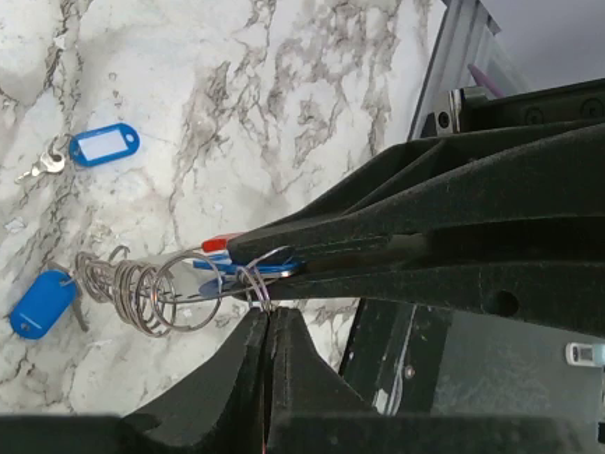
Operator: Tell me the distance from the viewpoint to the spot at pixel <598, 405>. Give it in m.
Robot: 0.78 metres
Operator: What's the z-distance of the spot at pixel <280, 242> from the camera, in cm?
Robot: 16 centimetres
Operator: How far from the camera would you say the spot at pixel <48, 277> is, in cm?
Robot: 31 centimetres
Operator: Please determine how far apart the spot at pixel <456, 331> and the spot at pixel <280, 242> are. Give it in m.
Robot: 0.46 metres
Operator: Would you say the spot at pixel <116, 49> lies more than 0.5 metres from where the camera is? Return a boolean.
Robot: false
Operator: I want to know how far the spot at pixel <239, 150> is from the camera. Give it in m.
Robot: 0.43 metres
